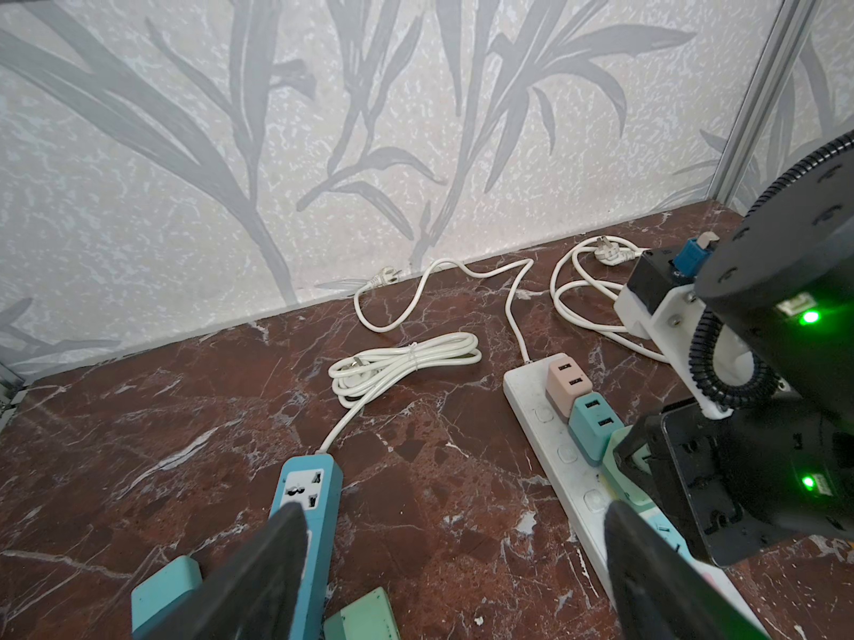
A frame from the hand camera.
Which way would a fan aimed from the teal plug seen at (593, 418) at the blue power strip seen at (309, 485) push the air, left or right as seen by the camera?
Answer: left
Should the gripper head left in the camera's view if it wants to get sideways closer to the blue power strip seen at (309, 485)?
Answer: yes
